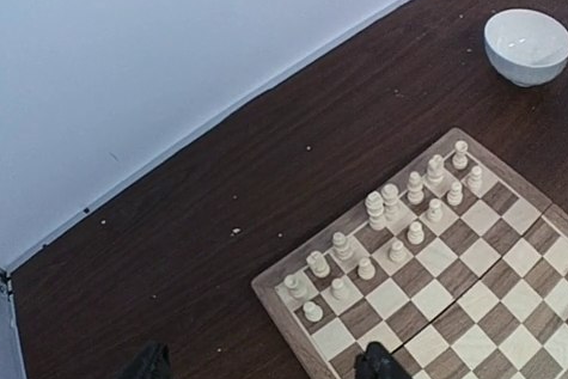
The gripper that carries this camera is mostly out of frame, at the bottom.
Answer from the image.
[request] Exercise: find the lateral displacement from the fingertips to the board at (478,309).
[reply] It comes to 191 millimetres right.
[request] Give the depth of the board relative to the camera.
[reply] Maybe 302 millimetres.
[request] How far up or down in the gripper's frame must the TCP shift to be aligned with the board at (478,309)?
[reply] It's 162 millimetres down.
